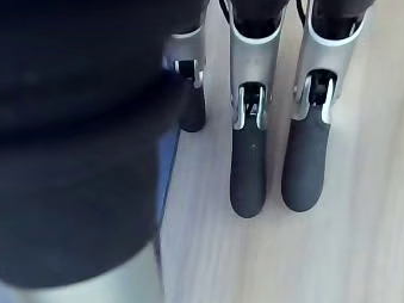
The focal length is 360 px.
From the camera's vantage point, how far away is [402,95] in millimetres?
120

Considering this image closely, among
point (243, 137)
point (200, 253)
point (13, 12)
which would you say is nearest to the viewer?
point (13, 12)

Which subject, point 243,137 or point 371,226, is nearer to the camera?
point 371,226

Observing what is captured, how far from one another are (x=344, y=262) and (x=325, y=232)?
1.3 cm

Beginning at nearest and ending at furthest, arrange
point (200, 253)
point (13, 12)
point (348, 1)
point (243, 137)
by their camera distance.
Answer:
point (13, 12)
point (348, 1)
point (243, 137)
point (200, 253)

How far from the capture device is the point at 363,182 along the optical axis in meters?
0.122

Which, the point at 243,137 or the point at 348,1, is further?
the point at 243,137

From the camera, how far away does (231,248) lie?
154 mm

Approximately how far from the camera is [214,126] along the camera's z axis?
17.9 centimetres

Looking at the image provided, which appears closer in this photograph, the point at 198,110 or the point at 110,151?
the point at 110,151

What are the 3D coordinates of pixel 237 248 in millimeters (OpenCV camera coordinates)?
(15, 42, 152)

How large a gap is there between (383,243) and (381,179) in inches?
0.85

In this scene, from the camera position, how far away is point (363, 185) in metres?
0.122

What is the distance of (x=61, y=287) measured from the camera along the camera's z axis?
0.175 feet

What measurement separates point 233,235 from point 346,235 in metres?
0.051

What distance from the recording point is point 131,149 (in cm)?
5.2

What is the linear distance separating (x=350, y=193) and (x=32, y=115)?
10.8cm

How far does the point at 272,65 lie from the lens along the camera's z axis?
13.6 centimetres

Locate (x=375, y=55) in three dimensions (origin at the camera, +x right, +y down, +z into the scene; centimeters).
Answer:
(6.0, -3.3, 13.0)

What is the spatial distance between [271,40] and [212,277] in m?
0.101

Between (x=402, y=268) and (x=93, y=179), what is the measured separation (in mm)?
98

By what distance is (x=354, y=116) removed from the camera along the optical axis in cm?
13.0

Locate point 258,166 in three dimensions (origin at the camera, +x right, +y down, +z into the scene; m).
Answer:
(0.022, 0.006, 0.141)
